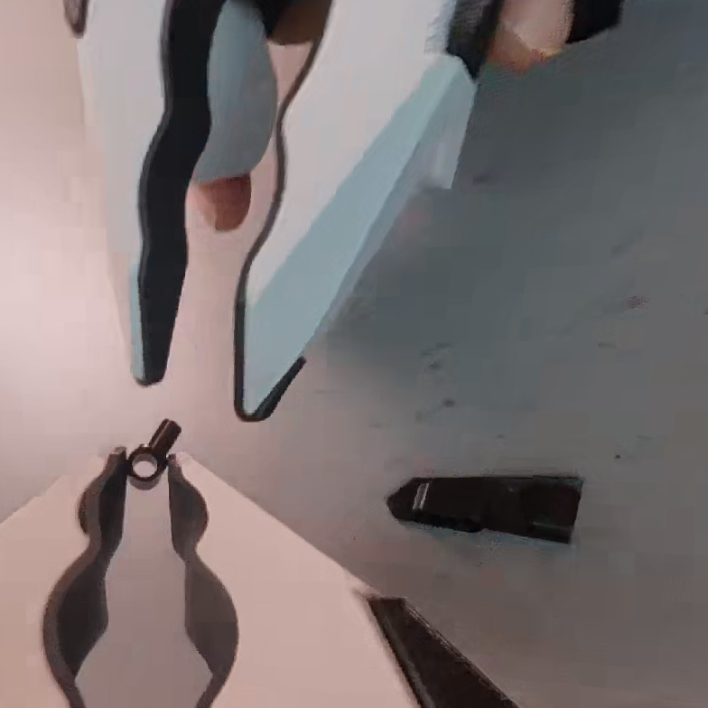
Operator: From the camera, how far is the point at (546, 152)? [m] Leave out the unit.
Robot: 0.222
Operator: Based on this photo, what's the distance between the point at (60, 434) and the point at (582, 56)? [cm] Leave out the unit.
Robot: 17.1
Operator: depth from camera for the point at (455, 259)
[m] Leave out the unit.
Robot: 0.210
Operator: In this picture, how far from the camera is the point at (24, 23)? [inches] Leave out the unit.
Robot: 12.0
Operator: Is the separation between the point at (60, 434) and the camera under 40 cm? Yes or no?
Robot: yes
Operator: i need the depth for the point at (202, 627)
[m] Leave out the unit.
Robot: 0.102
